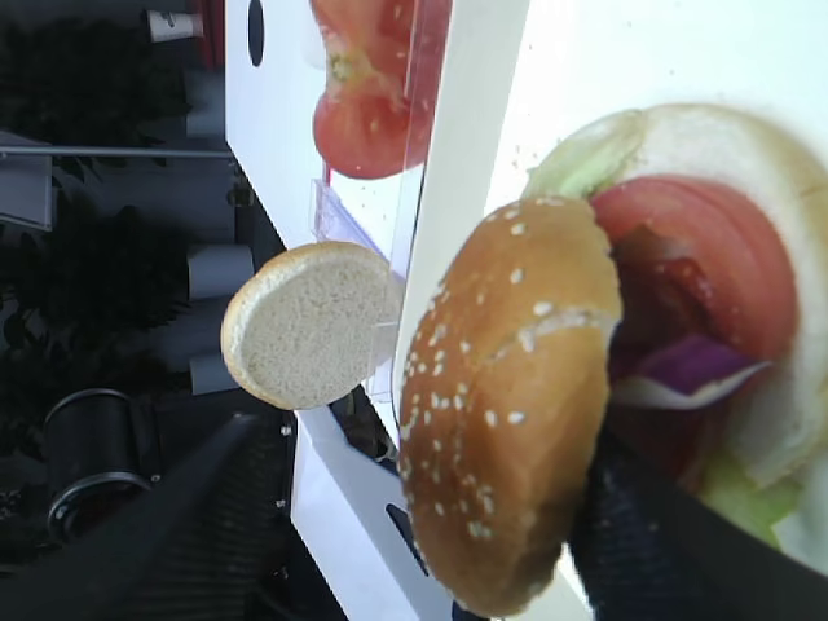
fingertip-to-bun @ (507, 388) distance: 1.1 inches.
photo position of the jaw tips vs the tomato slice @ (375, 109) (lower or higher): Lower.
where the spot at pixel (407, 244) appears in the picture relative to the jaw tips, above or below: Above.
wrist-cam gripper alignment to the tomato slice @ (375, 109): 0.6 inches left, then 2.0 inches up.
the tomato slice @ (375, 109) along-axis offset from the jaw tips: 5.9 inches.
